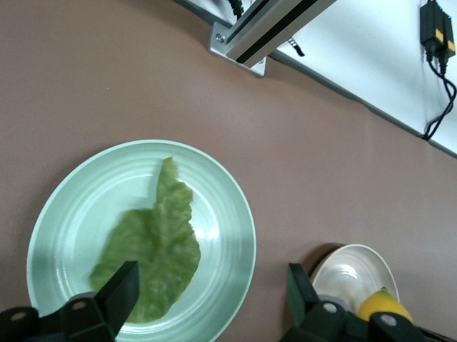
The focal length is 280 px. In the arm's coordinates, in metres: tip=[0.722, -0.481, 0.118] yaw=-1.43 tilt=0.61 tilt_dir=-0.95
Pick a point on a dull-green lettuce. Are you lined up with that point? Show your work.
Dull-green lettuce: at (154, 246)
Spot straight below the gripper: (159, 260)
Offset right in the picture ≈ -0.005 m
Offset up in the picture ≈ 0.014 m
Picture right, in the arm's axes = (cos(yaw), sin(yaw)) = (cos(-1.43), sin(-1.43)) = (0.140, -0.990)
Picture up, in the arm's axes = (-sin(yaw), cos(yaw)) = (0.990, 0.140)
Move = offset right × picture right + offset up × picture up = -0.005 × (0.140, -0.990) + 0.014 × (0.990, 0.140) = (0.013, 0.007) m
Target = tip + move = (0.722, -0.481) + (0.013, 0.007) = (0.735, -0.474) m
Length of the move = √(0.013² + 0.007²) = 0.015 m
Lined up (within 0.02 m)? 0.015 < 0.02, so yes
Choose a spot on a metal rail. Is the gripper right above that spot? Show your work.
Metal rail: at (264, 29)
Spot straight below the gripper: (159, 260)
Offset right in the picture ≈ 0.082 m
Offset up in the picture ≈ 0.227 m
Picture right, in the arm's axes = (cos(yaw), sin(yaw)) = (cos(-1.43), sin(-1.43)) = (0.140, -0.990)
Picture up, in the arm's axes = (-sin(yaw), cos(yaw)) = (0.990, 0.140)
Move = offset right × picture right + offset up × picture up = 0.082 × (0.140, -0.990) + 0.227 × (0.990, 0.140) = (0.236, -0.049) m
Target = tip + move = (0.722, -0.481) + (0.236, -0.049) = (0.958, -0.530) m
Length of the move = √(0.236² + (-0.049)²) = 0.241 m
Lined up (within 0.02 m)? 0.241 ≥ 0.02, so no
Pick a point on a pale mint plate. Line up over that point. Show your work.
Pale mint plate: at (228, 206)
Spot straight below the gripper: (159, 260)
Offset right in the picture ≈ 0.071 m
Offset up in the picture ≈ 0.051 m
Picture right, in the arm's axes = (cos(yaw), sin(yaw)) = (cos(-1.43), sin(-1.43)) = (0.140, -0.990)
Picture up, in the arm's axes = (-sin(yaw), cos(yaw)) = (0.990, 0.140)
Move = offset right × picture right + offset up × picture up = 0.071 × (0.140, -0.990) + 0.051 × (0.990, 0.140) = (0.060, -0.063) m
Target = tip + move = (0.722, -0.481) + (0.060, -0.063) = (0.782, -0.544) m
Length of the move = √(0.060² + (-0.063)²) = 0.087 m
Already lined up (within 0.02 m)? 0.087 ≥ 0.02, so no
